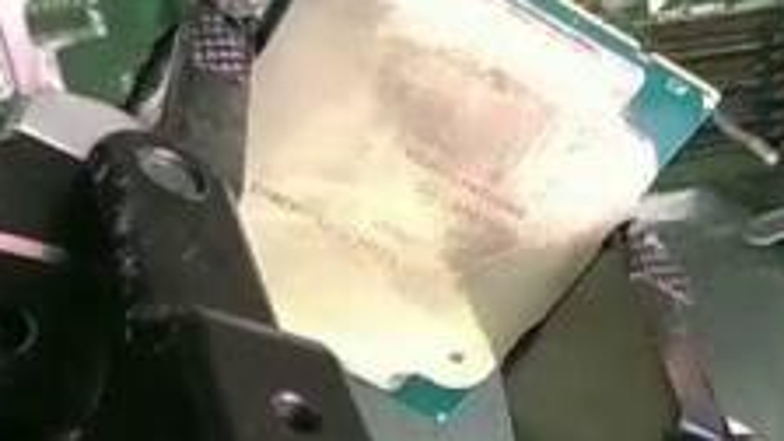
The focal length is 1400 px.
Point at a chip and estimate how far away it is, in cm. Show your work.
Pixel: (449, 173)
Edges: (252, 57), (586, 263)
Span in the image = √((586 - 252)² + (263 - 57)²) = 392 px
True span ≈ 4.2 cm
Distance from the camera = focal length · true span / span in the image = 1400 · 4.2 / 392 = 15.0 cm
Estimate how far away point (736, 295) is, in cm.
32.5
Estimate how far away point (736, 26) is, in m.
0.325
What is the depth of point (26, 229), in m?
0.107
